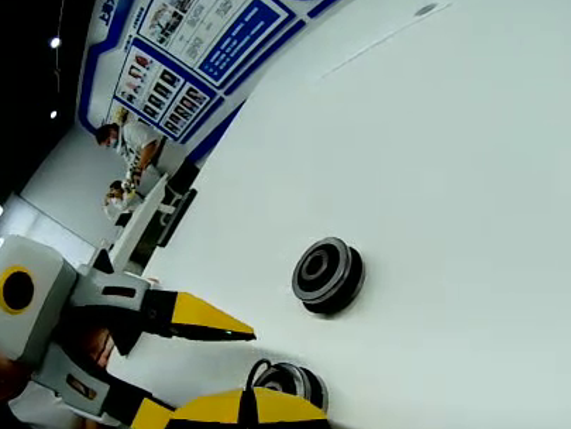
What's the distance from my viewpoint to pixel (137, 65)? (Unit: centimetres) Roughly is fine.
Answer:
About 258 centimetres.
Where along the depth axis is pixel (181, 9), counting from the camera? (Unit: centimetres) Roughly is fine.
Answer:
Roughly 196 centimetres from the viewpoint.
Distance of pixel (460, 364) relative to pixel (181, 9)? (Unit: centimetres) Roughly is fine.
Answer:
It comes to 275 centimetres.
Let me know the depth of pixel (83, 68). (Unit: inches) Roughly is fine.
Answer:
About 107 inches from the camera.
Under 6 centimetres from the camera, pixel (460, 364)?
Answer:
No
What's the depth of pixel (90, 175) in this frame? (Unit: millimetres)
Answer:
The depth is 3901 millimetres.
